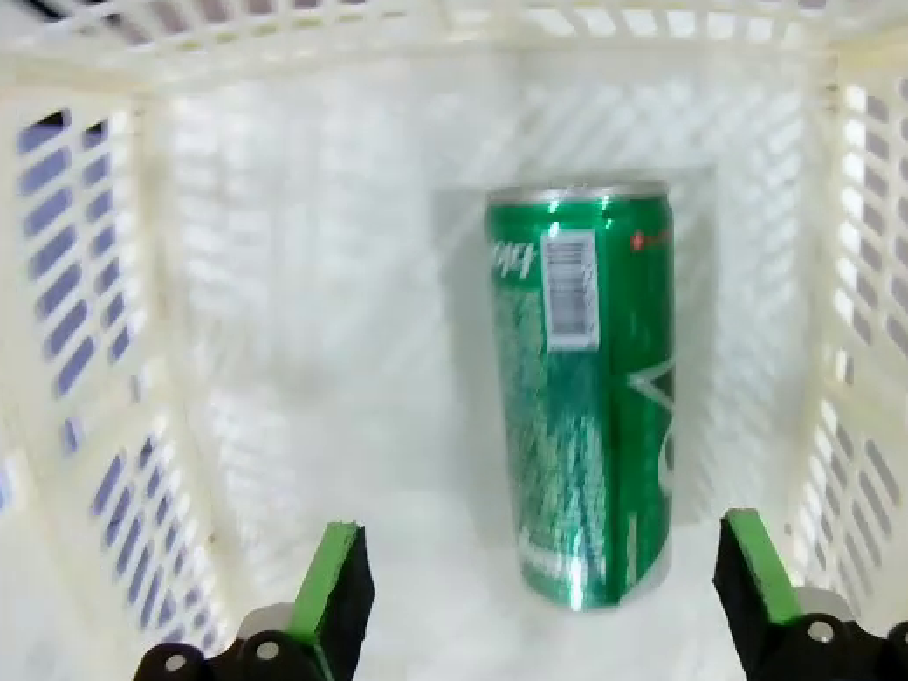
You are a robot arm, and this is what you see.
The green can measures 1.9 inches across.
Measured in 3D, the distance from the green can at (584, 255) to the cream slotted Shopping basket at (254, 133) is 4.7 inches.
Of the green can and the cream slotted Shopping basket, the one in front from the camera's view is the green can.
